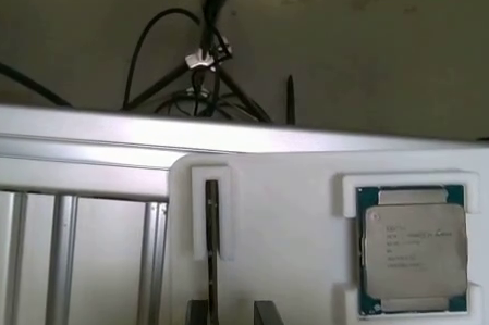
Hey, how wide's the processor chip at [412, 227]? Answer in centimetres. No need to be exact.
4 centimetres.
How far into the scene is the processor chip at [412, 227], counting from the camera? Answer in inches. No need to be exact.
7 inches.
